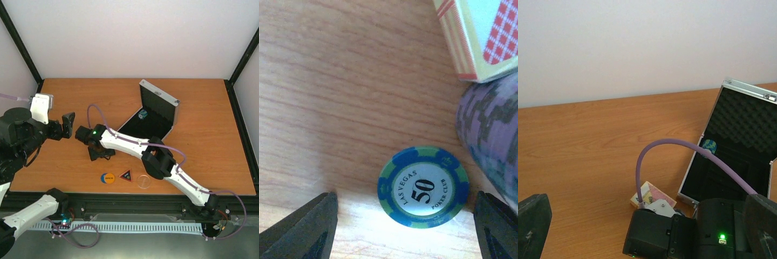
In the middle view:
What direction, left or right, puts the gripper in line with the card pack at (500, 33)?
right
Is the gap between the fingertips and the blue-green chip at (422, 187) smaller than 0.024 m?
yes
